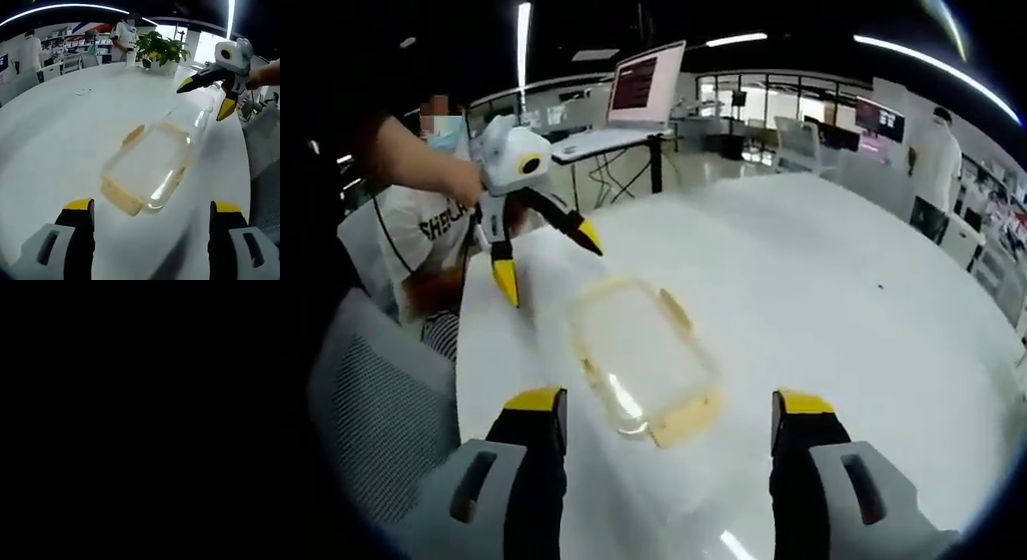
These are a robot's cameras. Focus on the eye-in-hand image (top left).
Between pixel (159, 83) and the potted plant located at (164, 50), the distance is 31.7 centimeters.
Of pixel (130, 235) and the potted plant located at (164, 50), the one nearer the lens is pixel (130, 235).
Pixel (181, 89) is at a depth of 25.1 centimeters.
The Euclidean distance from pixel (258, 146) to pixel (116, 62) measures 175.2 centimeters.
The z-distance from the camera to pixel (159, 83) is 58.4 centimeters.
